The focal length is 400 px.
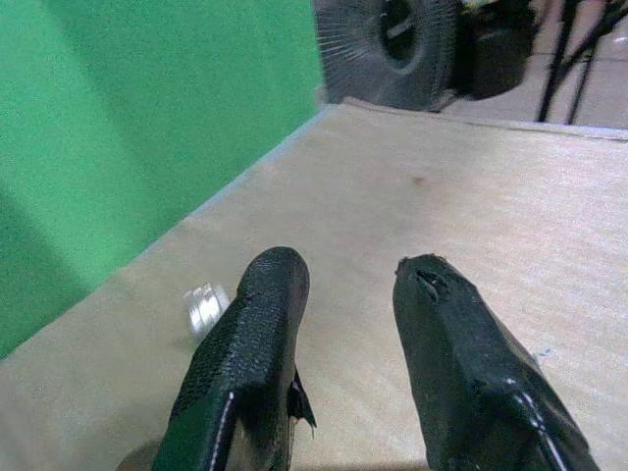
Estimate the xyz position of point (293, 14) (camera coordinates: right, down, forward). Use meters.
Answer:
(-0.027, -0.234, 0.413)

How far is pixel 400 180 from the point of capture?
1.183ft

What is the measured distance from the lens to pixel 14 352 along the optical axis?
29.0cm

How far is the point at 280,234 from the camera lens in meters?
0.336

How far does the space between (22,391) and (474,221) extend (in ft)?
1.119

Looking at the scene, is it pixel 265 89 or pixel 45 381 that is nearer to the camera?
pixel 45 381

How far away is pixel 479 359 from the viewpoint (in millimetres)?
62

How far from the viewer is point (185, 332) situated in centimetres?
27.4

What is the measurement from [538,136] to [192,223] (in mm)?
335

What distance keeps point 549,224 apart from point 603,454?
6.18 inches

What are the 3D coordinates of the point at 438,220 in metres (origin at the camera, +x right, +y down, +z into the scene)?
(0.092, -0.013, 0.310)

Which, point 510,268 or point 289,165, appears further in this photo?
point 289,165

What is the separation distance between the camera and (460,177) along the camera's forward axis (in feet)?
1.139

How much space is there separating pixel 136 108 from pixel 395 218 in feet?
0.736

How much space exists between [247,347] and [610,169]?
0.358 meters

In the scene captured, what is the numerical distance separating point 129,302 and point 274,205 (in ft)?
0.482

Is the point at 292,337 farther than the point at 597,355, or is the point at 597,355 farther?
the point at 597,355

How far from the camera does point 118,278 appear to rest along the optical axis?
1.100 ft

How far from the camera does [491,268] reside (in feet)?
0.865

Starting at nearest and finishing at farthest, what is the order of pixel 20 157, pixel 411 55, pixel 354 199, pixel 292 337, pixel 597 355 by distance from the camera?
pixel 292 337 < pixel 597 355 < pixel 20 157 < pixel 354 199 < pixel 411 55

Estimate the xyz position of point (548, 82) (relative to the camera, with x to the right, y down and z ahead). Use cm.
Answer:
(51.0, -34.6, 88.4)

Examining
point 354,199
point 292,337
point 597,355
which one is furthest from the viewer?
point 354,199

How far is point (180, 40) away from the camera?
1.064 ft
